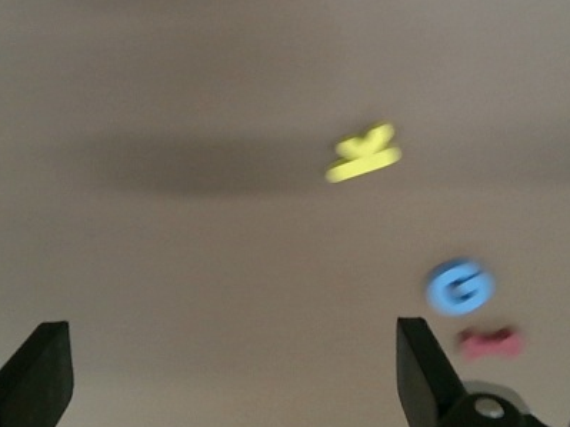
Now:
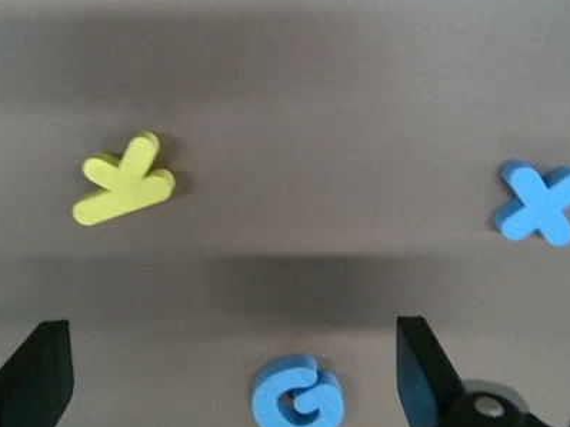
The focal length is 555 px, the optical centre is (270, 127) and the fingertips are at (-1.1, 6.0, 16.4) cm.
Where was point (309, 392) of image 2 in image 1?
[468, 280]
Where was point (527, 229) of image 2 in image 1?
out of view
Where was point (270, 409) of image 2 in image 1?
[437, 295]
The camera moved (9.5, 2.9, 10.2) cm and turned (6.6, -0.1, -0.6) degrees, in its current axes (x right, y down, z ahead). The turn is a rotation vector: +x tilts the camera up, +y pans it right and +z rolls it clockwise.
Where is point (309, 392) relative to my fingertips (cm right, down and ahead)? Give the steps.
Match in image 1: (468, 280)
Lens distortion: small
With the camera's turn undone = (468, 280) rotated by (-6.6, 0.1, 0.6) degrees = (475, 354)
Disparity in x = 475 - 309 = 166 px
Pixels from centre = 475 - 270 = 205 px
Depth = (focal length * move right - pixels from centre * move ahead) / disparity = (555 * 9.5 - 205 * 10.2) / 166 = (5272.5 - 2091) / 166 = 3181.5 / 166 = 19.2 cm
Right of the camera = (x - centre x) * depth / focal length = (309 - 270) * 19.2 / 555 = 1.3 cm
Down from the camera = (y - centre y) * depth / focal length = (392 - 127) * 19.2 / 555 = 9.2 cm
From the fingertips = (right, down, depth) - fingertips = (1.3, 9.2, 19.2) - (-1.1, 6.0, 16.4) = (2.4, 3.2, 2.8) cm
Would closing now pinch that exact spot? no
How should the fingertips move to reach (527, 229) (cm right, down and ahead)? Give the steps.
Match in image 1: out of view, so can't triangulate
Depth ~ 17.1 cm
Right of the camera = (x - centre x) * depth / focal length = (527 - 270) * 17.1 / 555 = 7.9 cm
Down from the camera = (y - centre y) * depth / focal length = (229 - 127) * 17.1 / 555 = 3.1 cm
From the fingertips = (right, down, depth) - fingertips = (7.9, 3.1, 17.1) - (-1.1, 6.0, 16.4) = (9.0, -2.9, 0.7) cm
Would closing now pinch that exact spot? no
